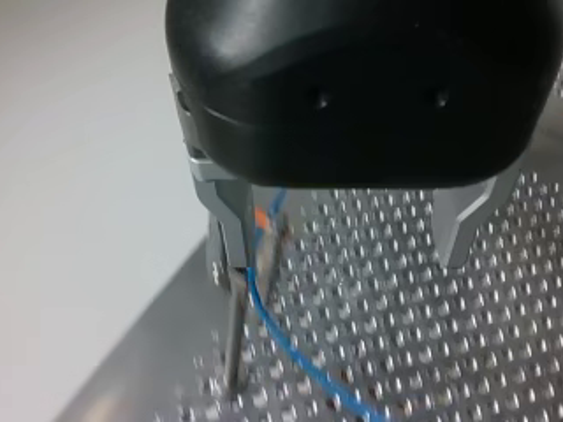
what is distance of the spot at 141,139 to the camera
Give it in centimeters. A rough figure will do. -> About 46cm from the camera.
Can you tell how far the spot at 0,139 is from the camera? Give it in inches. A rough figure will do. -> 17in, roughly.
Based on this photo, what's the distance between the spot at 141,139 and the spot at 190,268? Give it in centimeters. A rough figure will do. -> ~15cm
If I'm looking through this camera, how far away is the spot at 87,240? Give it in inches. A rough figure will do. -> I'd say 15in.
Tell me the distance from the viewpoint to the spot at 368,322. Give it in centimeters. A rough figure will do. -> The camera is 36cm from the spot at 368,322.
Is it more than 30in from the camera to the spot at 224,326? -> No
